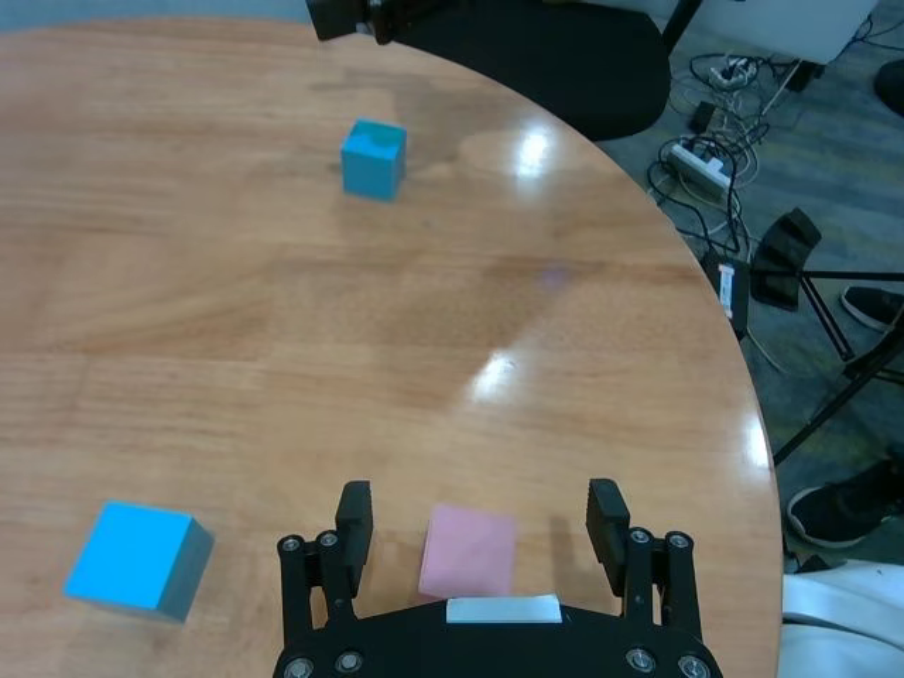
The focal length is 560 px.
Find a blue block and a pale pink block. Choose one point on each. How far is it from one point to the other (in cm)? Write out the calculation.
Blue block: pixel (146, 554), depth ≈ 17.7 cm
Pale pink block: pixel (469, 551), depth ≈ 18.6 cm
Difference across the image ≈ 10.4 cm
Depth difference = 18.6 − 17.7 = 0.9 cm
Straight-line distance = √(difference across the image² + depth difference²) = √(10.4² + 0.9²) = 10.4 cm
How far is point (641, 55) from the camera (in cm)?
108.7
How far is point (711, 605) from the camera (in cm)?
21.2
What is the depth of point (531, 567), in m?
0.21
